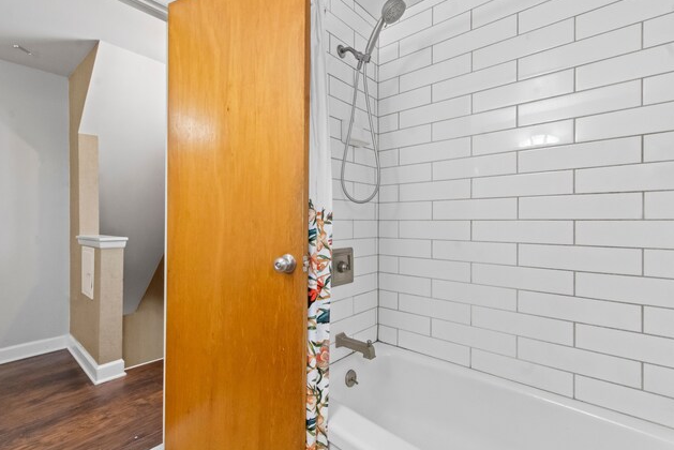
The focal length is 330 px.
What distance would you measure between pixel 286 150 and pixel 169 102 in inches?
29.1

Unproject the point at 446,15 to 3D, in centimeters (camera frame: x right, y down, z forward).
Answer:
(50, -97, 152)

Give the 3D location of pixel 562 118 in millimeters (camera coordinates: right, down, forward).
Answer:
(837, -397, 1228)

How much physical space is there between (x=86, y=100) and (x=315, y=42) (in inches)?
88.6

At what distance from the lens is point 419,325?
5.34 ft

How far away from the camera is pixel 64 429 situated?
192cm

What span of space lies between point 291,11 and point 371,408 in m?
1.63

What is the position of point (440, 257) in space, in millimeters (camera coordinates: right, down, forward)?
(489, 154, 1551)

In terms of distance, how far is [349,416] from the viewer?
3.59 feet

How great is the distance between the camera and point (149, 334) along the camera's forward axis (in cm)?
296

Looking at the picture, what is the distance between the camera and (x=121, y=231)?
9.93ft

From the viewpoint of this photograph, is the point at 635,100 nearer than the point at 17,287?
Yes

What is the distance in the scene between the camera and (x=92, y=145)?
2.66m

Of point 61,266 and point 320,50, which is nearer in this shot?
point 320,50

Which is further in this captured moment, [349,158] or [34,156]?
[34,156]

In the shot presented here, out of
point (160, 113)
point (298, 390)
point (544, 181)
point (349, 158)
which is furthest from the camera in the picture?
point (160, 113)

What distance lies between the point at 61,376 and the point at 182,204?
7.55 feet

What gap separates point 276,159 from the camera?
104 centimetres

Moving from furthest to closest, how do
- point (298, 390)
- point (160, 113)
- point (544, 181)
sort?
point (160, 113)
point (544, 181)
point (298, 390)

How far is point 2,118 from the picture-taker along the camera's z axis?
9.01ft

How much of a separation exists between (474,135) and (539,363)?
3.16 feet

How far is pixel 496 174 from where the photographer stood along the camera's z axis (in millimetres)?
1383

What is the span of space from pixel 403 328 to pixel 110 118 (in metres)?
2.63
